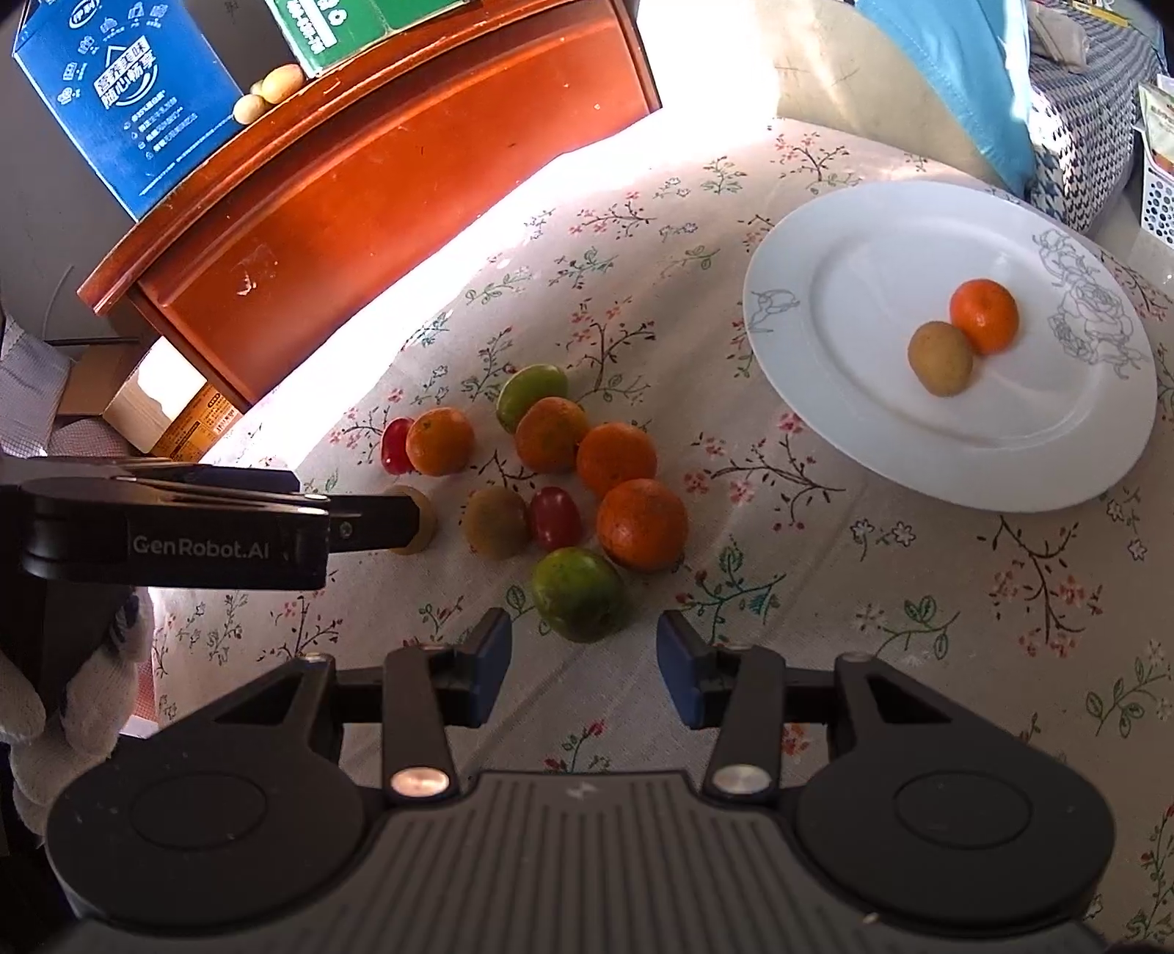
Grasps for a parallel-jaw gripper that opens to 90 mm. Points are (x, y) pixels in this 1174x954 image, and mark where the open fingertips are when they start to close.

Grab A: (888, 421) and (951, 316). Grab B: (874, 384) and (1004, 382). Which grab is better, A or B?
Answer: B

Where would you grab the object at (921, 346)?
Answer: [[882, 357], [993, 388]]

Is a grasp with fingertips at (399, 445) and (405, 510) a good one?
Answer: No

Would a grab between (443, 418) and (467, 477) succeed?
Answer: Yes

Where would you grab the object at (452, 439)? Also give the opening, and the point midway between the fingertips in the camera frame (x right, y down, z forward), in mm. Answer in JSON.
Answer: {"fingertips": [[402, 471], [496, 436]], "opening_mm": 51, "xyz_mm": [-61, -18, 249]}

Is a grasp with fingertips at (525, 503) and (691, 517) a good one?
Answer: No

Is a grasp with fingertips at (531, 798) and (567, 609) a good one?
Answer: No

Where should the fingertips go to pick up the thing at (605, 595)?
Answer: [[533, 653], [643, 558]]

